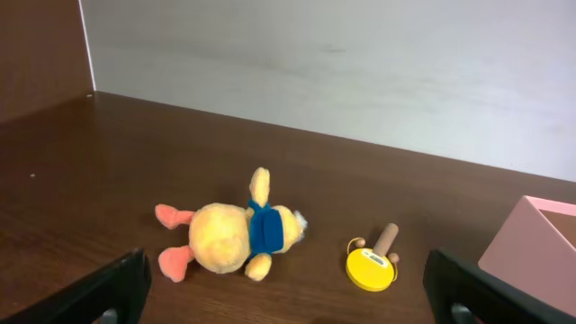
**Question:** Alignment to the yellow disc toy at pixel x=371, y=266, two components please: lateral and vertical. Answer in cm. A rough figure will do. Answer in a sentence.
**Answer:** That's 9 centimeters right and 17 centimeters down.

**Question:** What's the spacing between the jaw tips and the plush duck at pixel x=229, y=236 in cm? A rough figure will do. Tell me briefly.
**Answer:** About 18 centimeters straight-line.

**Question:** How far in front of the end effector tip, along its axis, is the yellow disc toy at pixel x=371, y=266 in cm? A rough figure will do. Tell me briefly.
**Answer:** About 16 centimeters along the axis.

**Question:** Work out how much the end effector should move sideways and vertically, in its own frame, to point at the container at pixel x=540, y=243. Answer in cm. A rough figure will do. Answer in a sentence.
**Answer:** Go 24 centimeters right and 12 centimeters down.

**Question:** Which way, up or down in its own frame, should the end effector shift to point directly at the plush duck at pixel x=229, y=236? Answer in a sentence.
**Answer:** Move the gripper down.

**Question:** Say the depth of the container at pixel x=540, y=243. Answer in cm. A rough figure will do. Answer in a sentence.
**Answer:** It's roughly 28 centimeters from the lens.

